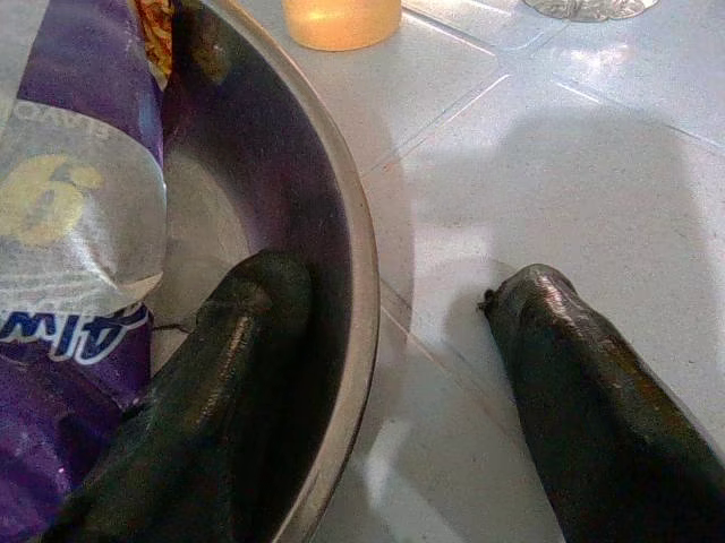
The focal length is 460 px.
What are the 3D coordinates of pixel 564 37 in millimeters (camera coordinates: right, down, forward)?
(80, -91, 181)

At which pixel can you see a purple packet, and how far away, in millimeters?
(64, 204), 85 millimeters

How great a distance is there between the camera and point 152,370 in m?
0.09

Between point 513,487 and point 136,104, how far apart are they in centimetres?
11.5

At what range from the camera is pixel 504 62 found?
0.565 feet

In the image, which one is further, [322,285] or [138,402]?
[322,285]

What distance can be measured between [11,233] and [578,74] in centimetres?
17.8

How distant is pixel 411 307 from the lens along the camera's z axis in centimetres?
11.0

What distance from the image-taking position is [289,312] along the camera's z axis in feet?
0.26

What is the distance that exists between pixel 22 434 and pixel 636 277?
0.431 ft

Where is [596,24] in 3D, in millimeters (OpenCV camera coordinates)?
(96, -100, 186)

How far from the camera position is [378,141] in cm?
15.0

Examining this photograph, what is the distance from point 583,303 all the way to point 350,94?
122 millimetres

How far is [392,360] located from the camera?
103mm

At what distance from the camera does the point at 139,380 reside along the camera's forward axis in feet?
0.28

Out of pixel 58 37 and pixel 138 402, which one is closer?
pixel 138 402

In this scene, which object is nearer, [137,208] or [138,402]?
[138,402]

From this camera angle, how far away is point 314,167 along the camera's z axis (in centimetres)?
9.5
